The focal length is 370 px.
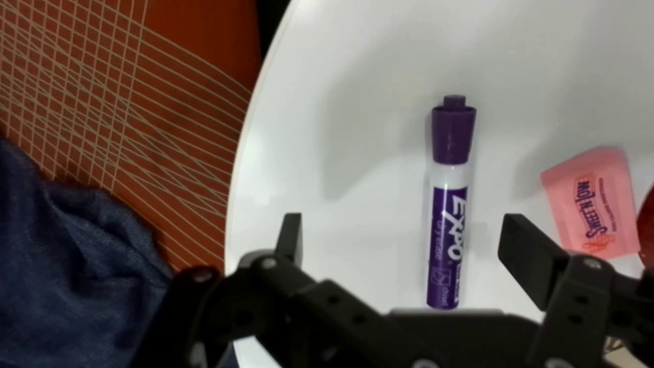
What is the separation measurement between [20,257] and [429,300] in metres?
0.454

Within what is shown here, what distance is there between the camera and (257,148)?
0.166m

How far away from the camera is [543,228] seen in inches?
7.49

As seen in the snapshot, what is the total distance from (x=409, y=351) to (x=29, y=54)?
488 millimetres

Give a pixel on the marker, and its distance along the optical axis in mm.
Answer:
(449, 214), 170 mm

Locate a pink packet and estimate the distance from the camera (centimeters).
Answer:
[592,202], 18.2 centimeters

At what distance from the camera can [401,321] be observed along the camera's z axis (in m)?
0.090

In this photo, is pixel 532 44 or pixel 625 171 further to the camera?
pixel 625 171

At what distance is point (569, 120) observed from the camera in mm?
169

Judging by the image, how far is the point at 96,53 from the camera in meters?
0.395

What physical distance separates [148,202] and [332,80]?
0.378m

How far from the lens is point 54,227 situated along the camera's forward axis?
42.7cm

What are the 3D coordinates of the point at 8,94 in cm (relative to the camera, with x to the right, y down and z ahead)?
(-34.7, -9.8, 40.6)

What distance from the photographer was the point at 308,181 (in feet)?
0.571

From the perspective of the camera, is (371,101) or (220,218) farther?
(220,218)

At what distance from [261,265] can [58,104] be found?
422 millimetres

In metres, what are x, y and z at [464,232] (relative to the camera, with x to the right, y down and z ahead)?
(0.068, 0.024, 0.191)

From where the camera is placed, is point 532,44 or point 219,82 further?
point 219,82

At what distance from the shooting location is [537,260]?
132 mm
